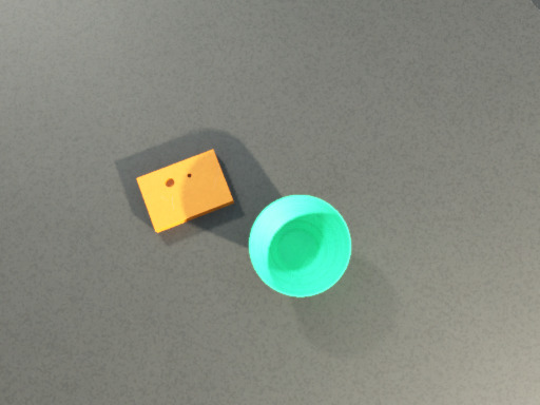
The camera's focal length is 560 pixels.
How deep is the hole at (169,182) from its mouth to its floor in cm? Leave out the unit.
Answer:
0.6
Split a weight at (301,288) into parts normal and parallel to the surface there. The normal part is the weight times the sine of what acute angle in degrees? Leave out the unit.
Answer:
31
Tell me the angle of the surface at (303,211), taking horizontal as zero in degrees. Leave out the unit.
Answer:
58
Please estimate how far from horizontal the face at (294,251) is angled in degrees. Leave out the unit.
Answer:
0
